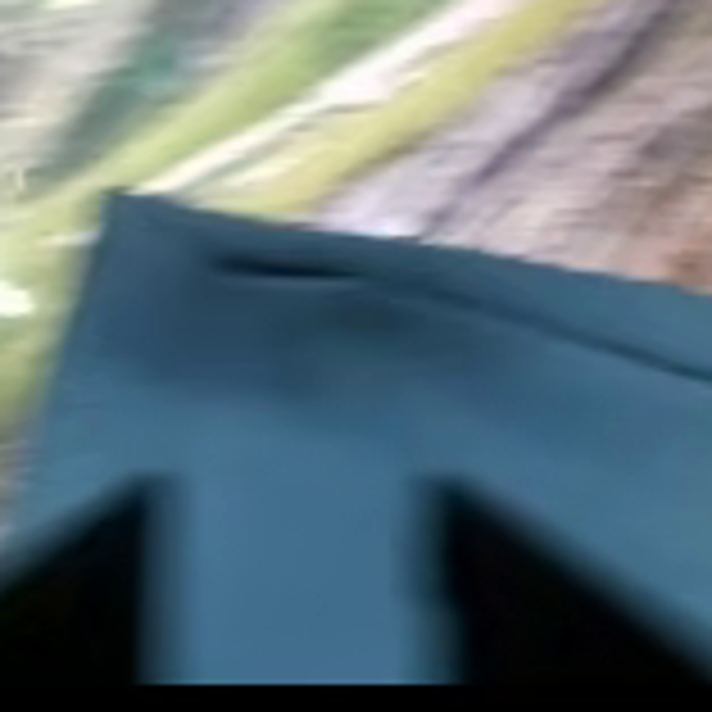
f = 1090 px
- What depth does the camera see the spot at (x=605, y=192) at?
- ~28.1 cm
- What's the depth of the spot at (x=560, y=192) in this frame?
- ~27.8 cm
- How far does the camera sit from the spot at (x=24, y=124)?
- ~24.2 cm
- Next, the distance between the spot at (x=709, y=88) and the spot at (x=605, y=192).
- ~3.6 cm
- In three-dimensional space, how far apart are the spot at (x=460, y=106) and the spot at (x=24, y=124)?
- ~10.4 cm
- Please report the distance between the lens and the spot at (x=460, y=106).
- ~26.6 cm
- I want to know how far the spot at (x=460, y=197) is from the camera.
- ~27.2 cm
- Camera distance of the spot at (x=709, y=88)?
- ~27.9 cm
